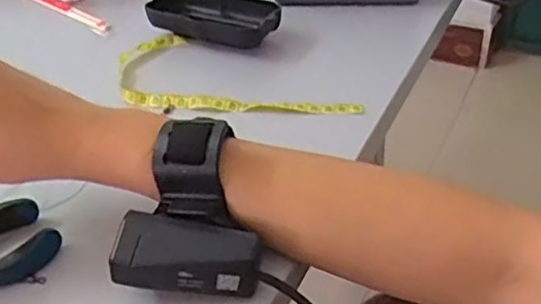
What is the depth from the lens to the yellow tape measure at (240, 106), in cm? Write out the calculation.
Opposite edges: (120, 94), (363, 105)
Physical size parallel to the image plane ≈ 17.8 cm
Apparent size = √((363 - 120)² + (105 - 94)²) = 243 px
Focal length ≈ 630 px
Distance from the camera = focal length · physical size / apparent size = 630 · 17.8 / 243 = 46.1 cm
